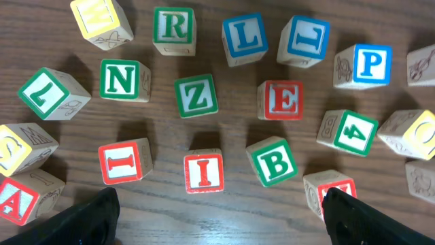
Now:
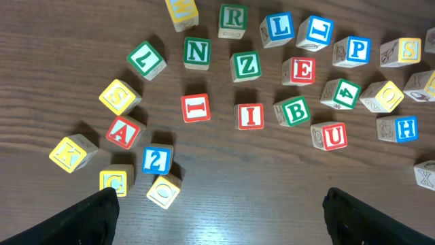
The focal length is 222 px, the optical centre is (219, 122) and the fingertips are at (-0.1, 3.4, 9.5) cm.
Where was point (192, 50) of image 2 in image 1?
[112, 77]
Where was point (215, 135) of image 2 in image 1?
[164, 194]
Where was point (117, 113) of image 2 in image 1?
[5, 173]
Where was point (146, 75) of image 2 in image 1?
[47, 117]
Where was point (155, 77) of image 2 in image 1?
[75, 115]
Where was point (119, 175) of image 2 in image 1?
out of view
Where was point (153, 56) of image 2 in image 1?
[55, 90]
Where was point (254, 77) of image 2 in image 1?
[208, 113]
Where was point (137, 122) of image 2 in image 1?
[42, 183]
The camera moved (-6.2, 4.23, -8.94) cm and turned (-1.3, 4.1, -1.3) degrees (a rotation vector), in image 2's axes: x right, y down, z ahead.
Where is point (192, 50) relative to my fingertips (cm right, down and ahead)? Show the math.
In image 1: (112, 77)
Lens distortion: small
With the camera's turn undone = (112, 77) rotated by (1.3, -4.1, 1.3) degrees = (92, 67)
Disparity in x = 92 - 192 = -100 px
Pixels from centre = 92 - 219 = -127 px
Depth = (focal length × move right - pixels from centre × move ahead) / disparity = (222 × (-6.2) - (-127) × (-8.94)) / (-100) = (-1376.4 - 1135.38) / (-100) = -2511.78 / (-100) = 25.1 cm
Right of the camera = (x - centre x) × depth / focal length = (192 - 219) × 25.1 / 222 = -3.1 cm
Down from the camera = (y - centre y) × depth / focal length = (50 - 122) × 25.1 / 222 = -8.1 cm
From the fingertips = (right, down, depth) - fingertips = (-3.1, -8.1, 25.1) - (-0.1, 3.4, 9.5) = (-3.0, -11.5, 15.6) cm
If I closed now, would that point be between the fingertips? no
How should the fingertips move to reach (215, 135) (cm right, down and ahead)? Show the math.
In image 1: (164, 194)
Lens distortion: small
With the camera's turn undone = (164, 194) rotated by (1.3, -4.1, 1.3) degrees = (146, 188)
Disparity in x = 146 - 215 = -69 px
Pixels from centre = 146 - 219 = -73 px
Depth = (focal length × move right - pixels from centre × move ahead) / disparity = (222 × (-6.2) - (-73) × (-8.94)) / (-69) = (-1376.4 - 652.62) / (-69) = -2029.02 / (-69) = 29.4 cm
Right of the camera = (x - centre x) × depth / focal length = (215 - 219) × 29.4 / 222 = -0.5 cm
Down from the camera = (y - centre y) × depth / focal length = (135 - 122) × 29.4 / 222 = 1.7 cm
From the fingertips = (right, down, depth) - fingertips = (-0.5, 1.7, 29.4) - (-0.1, 3.4, 9.5) = (-0.4, -1.7, 19.9) cm
If I closed now, would that point be between the fingertips? no
